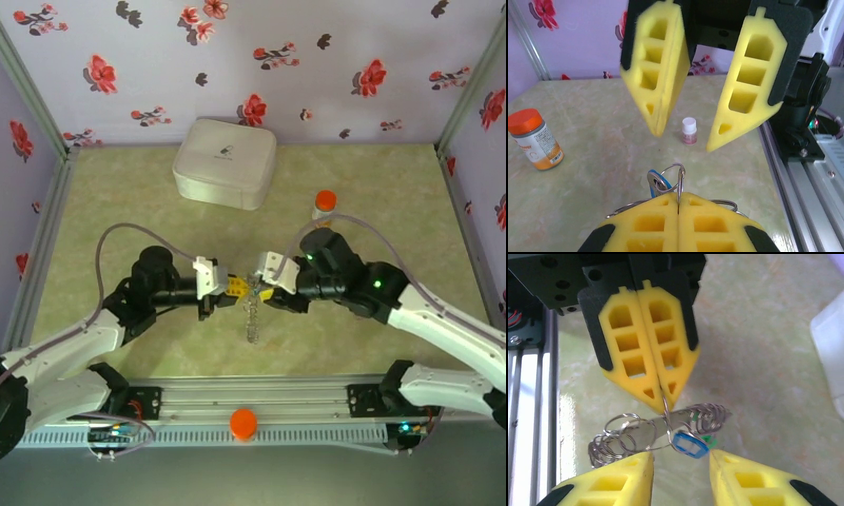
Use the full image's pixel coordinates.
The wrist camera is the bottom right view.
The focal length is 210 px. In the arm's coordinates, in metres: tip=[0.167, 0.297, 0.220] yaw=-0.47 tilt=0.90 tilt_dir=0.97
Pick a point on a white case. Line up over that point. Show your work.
White case: at (830, 348)
Going straight down, the gripper lands at: (658, 474)
Gap right in the image ≈ 0.321 m
Gap up in the image ≈ 0.210 m
Image right, in the arm's axes = (cos(yaw), sin(yaw)) = (cos(-0.47), sin(-0.47)) = (0.892, -0.453)
Image up, in the arm's axes = (-sin(yaw), cos(yaw)) = (0.453, 0.892)
Move = gap right · image right + gap up · image up = 0.321 · (0.892, -0.453) + 0.210 · (0.453, 0.892) = (0.381, 0.042) m
Goal = tip + move = (0.167, 0.297) + (0.381, 0.042) = (0.548, 0.339) m
Distance to move = √(0.381² + 0.042²) = 0.383 m
Lined up to begin with (within 0.02 m)? 0.383 ≥ 0.02, so no
